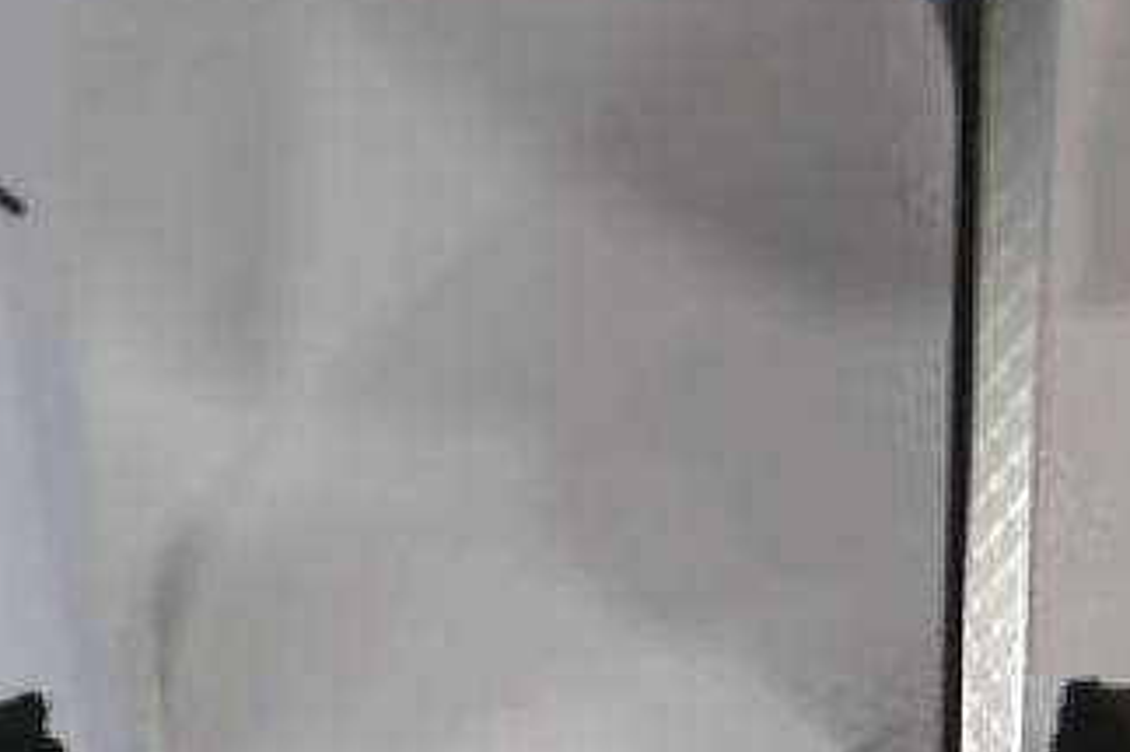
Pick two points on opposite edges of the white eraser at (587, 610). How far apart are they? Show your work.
Real span ≈ 6.1 cm
Endpoints: (106, 610), (932, 610)
Span in the image = 932 - 106 = 826 px
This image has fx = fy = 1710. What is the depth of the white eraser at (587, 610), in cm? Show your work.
Distance = focal length × real span / span in the image = 1710 × 6.1 / 826 = 12.6 cm
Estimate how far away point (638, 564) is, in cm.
12.1
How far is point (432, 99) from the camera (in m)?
0.115
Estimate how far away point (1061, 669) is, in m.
0.172
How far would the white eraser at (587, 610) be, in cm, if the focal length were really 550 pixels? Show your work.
Distance = focal length × real span / span in the image = 550 × 6.1 / 826 = 4.1 cm
